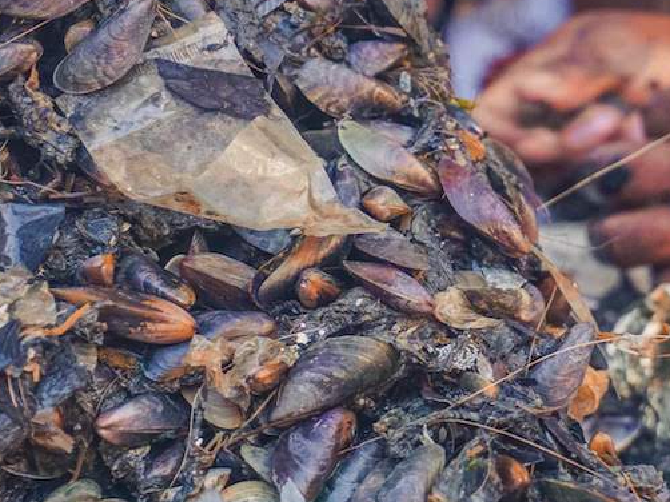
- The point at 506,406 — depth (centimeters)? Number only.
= 46.7
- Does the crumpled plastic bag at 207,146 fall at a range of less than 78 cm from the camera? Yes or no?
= yes
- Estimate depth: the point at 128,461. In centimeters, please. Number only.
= 46.5
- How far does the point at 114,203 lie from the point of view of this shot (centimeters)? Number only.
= 47.7
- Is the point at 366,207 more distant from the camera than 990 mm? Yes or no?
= no
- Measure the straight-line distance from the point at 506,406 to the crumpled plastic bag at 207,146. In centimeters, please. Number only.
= 14.0
